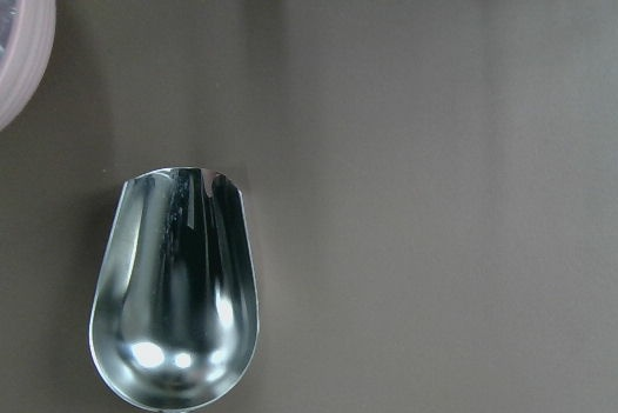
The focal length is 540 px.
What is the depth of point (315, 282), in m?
0.36
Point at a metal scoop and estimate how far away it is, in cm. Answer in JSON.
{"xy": [173, 328], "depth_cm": 32.7}
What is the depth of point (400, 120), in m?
0.35
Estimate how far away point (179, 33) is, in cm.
33.4
